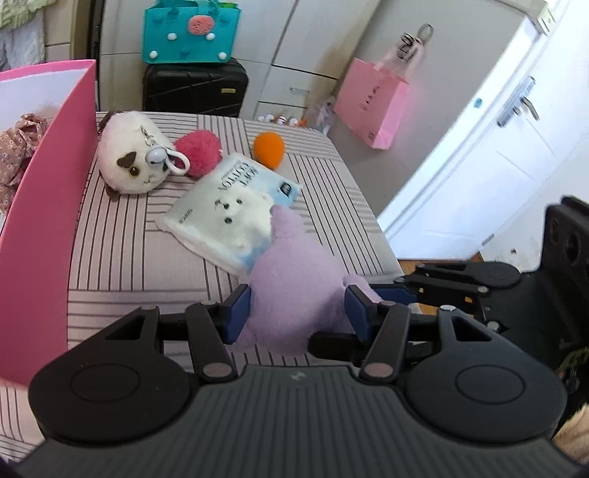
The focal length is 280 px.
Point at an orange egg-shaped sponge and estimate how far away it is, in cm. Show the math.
Location: (268, 145)
Edges: (254, 139), (283, 157)
Apparent size = sqrt((283 - 254)^2 + (157 - 139)^2) = 34 px
Physical size: about 4.0 cm
Distance from the camera = focal length * physical size / apparent size = 280 * 4.0 / 34 = 32.9 cm
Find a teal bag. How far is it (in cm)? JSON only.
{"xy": [180, 30], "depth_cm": 58.3}
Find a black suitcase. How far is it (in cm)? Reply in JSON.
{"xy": [205, 88], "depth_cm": 73.9}
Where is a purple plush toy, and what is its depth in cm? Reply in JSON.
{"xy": [297, 282], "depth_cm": 14.9}
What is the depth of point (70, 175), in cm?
16.9
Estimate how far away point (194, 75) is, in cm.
69.2
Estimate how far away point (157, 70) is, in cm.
64.0
